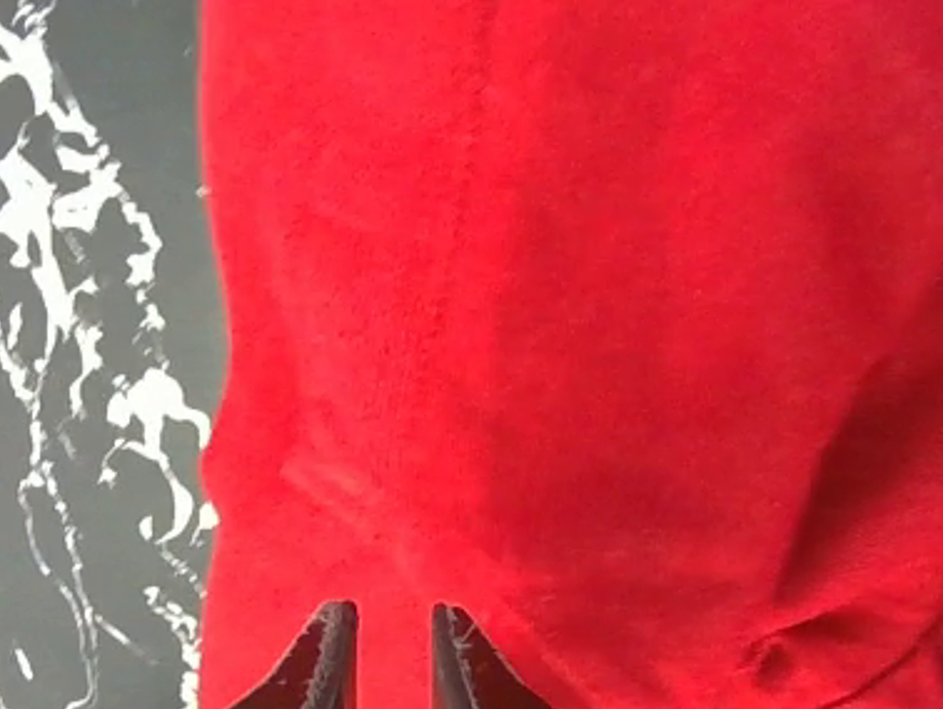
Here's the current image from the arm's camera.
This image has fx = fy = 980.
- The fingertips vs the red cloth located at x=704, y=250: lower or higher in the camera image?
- Lower.
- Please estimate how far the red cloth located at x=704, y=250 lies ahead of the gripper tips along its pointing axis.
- Roughly 4.4 centimetres.
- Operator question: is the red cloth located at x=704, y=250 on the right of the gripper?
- Yes.
